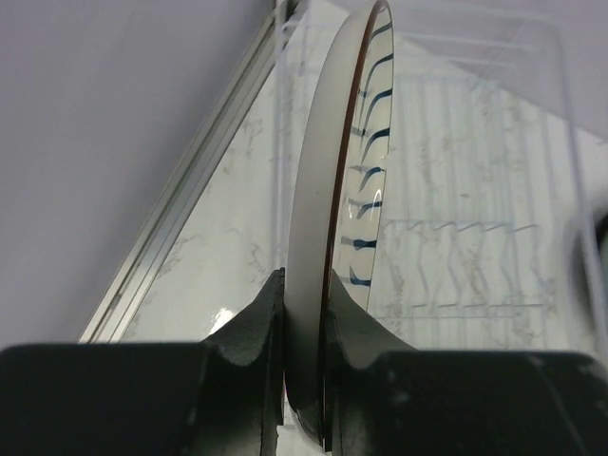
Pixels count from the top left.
<question>Tell me how far into the scene pixel (475,82) sits, measured from the camera.
A: 0.505 meters
B: 0.265 meters</question>
<answer>A</answer>
<question>Where along the depth axis is pixel (61,133), counting from the camera?
A: 0.253 meters
B: 0.150 meters</question>
<answer>A</answer>
<question>Report the depth value at pixel (170,298).
A: 0.785 meters
B: 0.205 meters
C: 0.401 meters
D: 0.105 meters</question>
<answer>C</answer>
<question>Let me know whether pixel (233,127) is farther from the camera than 0.26 meters.
A: No
B: Yes</question>
<answer>B</answer>
<question>Compute the depth of pixel (134,231) in camera coordinates.
A: 0.425 meters
B: 0.852 meters</question>
<answer>A</answer>
